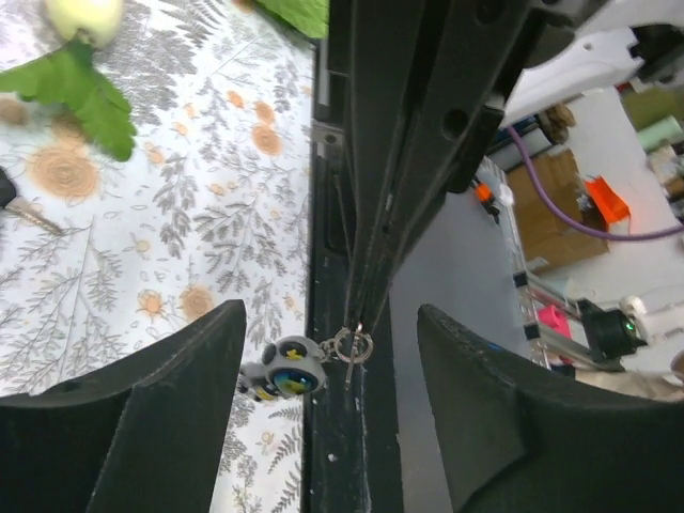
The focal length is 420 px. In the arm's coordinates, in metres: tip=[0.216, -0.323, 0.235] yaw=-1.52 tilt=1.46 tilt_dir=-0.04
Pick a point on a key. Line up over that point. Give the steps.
Key: pixel (15, 207)
Spot straight below the gripper: (130, 407)
Gap right in the image ≈ -0.109 m
Gap up in the image ≈ 0.114 m
Image right, in the arm's axes = (cos(yaw), sin(yaw)) = (cos(-1.52), sin(-1.52)) = (0.051, -0.999)
Image up, in the arm's axes = (-sin(yaw), cos(yaw)) = (0.999, 0.051)
Move = gap right × image right + gap up × image up = -0.109 × (0.051, -0.999) + 0.114 × (0.999, 0.051) = (0.108, 0.115) m
Goal = tip + move = (0.216, -0.323) + (0.108, 0.115) = (0.324, -0.208) m
Length of the move = √(0.108² + 0.115²) = 0.158 m
Lined up before moving (within 0.02 m)? 0.158 ≥ 0.02, so no
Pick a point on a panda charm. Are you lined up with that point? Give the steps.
Panda charm: pixel (289, 371)
Spot straight below the gripper: (130, 407)
Gap right in the image ≈ 0.010 m
Gap up in the image ≈ -0.011 m, after correcting for the viewing angle (in raw pixels, the point is above the landing spot)
Image right, in the arm's axes = (cos(yaw), sin(yaw)) = (cos(-1.52), sin(-1.52)) = (0.051, -0.999)
Image up, in the arm's axes = (-sin(yaw), cos(yaw)) = (0.999, 0.051)
Move = gap right × image right + gap up × image up = 0.010 × (0.051, -0.999) + (-0.011) × (0.999, 0.051) = (-0.010, -0.011) m
Goal = tip + move = (0.216, -0.323) + (-0.010, -0.011) = (0.206, -0.334) m
Length of the move = √((-0.010)² + (-0.011)²) = 0.015 m
Lined up (within 0.02 m)? 0.015 < 0.02, so yes
